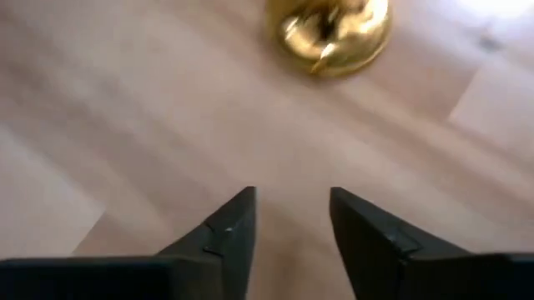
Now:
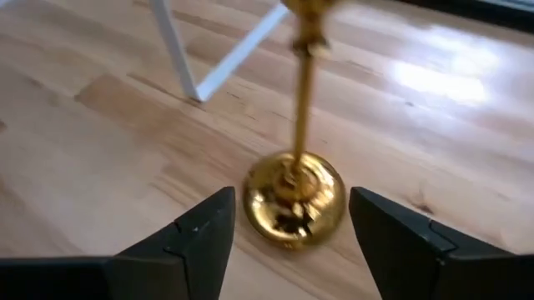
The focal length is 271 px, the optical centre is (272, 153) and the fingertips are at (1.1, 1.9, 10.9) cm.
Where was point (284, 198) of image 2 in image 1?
[318, 4]
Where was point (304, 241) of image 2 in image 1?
[329, 60]
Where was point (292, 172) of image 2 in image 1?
out of view
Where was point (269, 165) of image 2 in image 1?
out of view
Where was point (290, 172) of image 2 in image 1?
out of view
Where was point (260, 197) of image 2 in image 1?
[295, 21]
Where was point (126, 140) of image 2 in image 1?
out of view
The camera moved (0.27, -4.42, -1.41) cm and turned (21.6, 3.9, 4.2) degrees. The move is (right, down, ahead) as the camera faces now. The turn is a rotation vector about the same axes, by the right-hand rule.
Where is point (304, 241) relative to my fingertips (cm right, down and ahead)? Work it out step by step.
In image 1: (329, 60)
Lens distortion: small
Corrected for the turn = (329, 60) rotated by (-21.6, -3.9, -4.2) degrees = (304, 163)
Parallax in y = 163 − 241 = -78 px
Pixels from centre = 163 − 153 = 10 px
Depth = (focal length × move down − pixels from centre × move ahead) ÷ parallax = (271 × (-4.42) − 10 × (-1.41)) ÷ (-78) = (-1197.82 − (-14.1)) ÷ (-78) = -1183.72 ÷ (-78) = 15.2 cm
Right of the camera = (x − centre x) × depth ÷ focal length = (304 − 272) × 15.2 ÷ 271 = 1.8 cm
Down from the camera = (y − centre y) × depth ÷ focal length = (241 − 153) × 15.2 ÷ 271 = 4.9 cm
Offset = (right, down, depth) − fingertips = (1.8, 4.9, 15.2) − (1.1, 1.9, 10.9) = (0.7, 3.0, 4.3) cm
Would the fingertips close on that exact spot? no
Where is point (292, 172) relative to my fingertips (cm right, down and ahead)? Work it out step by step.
In image 1: out of view, so can't triangulate
Estimated depth ≈ 17.3 cm
Right of the camera = (x − centre x) × depth ÷ focal length = (292 − 272) × 17.3 ÷ 271 = 1.3 cm
Down from the camera = (y − centre y) × depth ÷ focal length = (172 − 153) × 17.3 ÷ 271 = 1.2 cm
Offset = (right, down, depth) − fingertips = (1.3, 1.2, 17.3) − (1.1, 1.9, 10.9) = (0.2, -0.7, 6.4) cm
Would the fingertips close on that exact spot? no
